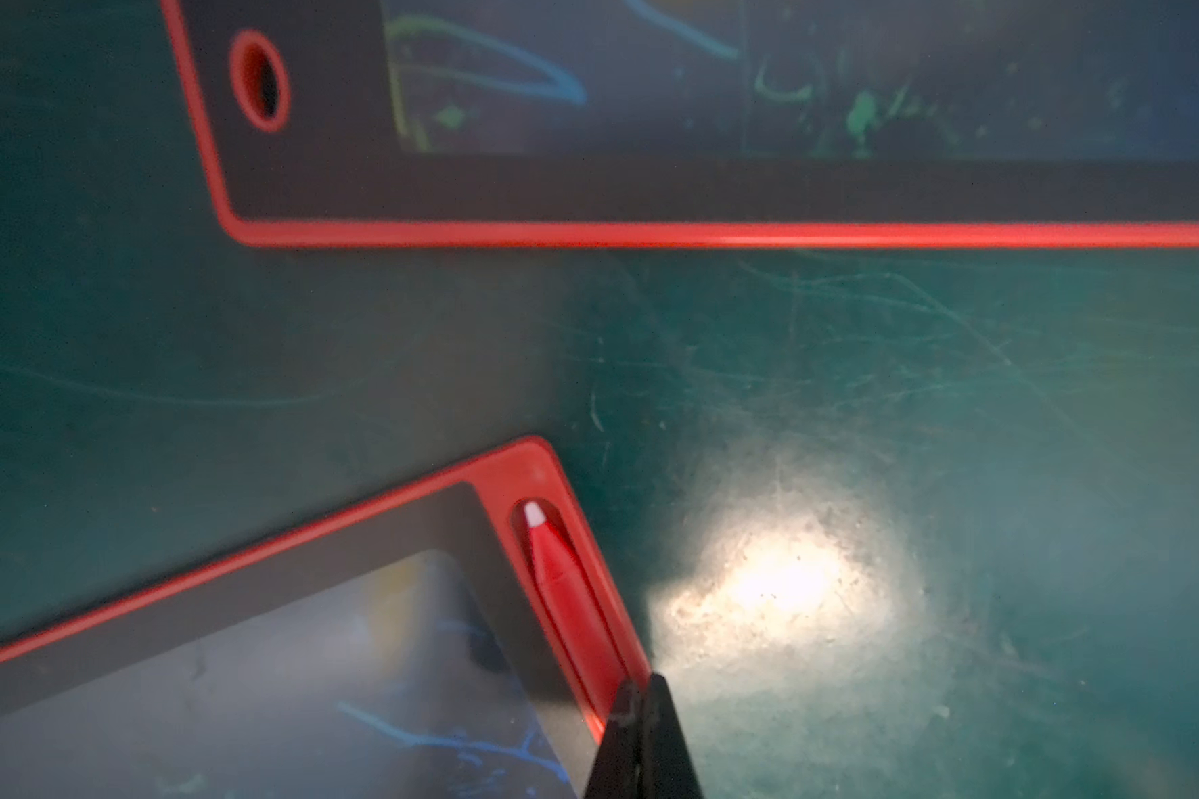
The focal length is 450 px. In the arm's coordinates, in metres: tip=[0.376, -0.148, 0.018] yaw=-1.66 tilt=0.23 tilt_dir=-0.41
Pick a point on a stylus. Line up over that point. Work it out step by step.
Stylus: pixel (570, 603)
Where the gripper would land: (640, 666)
Offset right in the picture: about -0.014 m
Offset up in the picture: about 0.019 m
Picture right, in the arm's axes = (cos(yaw), sin(yaw)) = (cos(-1.66), sin(-1.66)) = (-0.089, -0.996)
Picture up, in the arm's axes = (-sin(yaw), cos(yaw)) = (0.996, -0.089)
Move = offset right * picture right + offset up * picture up = -0.014 * (-0.089, -0.996) + 0.019 * (0.996, -0.089) = (0.020, 0.012) m
New position = tip + move = (0.376, -0.148) + (0.020, 0.012) = (0.396, -0.136) m
Distance to move = sqrt(0.020^2 + 0.012^2) = 0.023 m
Lined up before moving (within 0.02 m)? 0.023 >= 0.02, so no
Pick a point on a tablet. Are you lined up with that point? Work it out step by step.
Tablet: pixel (349, 661)
Where the gripper would land: (640, 666)
Offset right in the picture: about -0.060 m
Offset up in the picture: about 0.007 m
Picture right, in the arm's axes = (cos(yaw), sin(yaw)) = (cos(-1.66), sin(-1.66)) = (-0.089, -0.996)
Picture up, in the arm's axes = (-sin(yaw), cos(yaw)) = (0.996, -0.089)
Move = offset right * picture right + offset up * picture up = -0.060 * (-0.089, -0.996) + 0.007 * (0.996, -0.089) = (0.012, 0.059) m
New position = tip + move = (0.376, -0.148) + (0.012, 0.059) = (0.388, -0.089) m
Distance to move = sqrt(0.012^2 + 0.059^2) = 0.060 m
Lined up (within 0.02 m)? 0.060 >= 0.02, so no
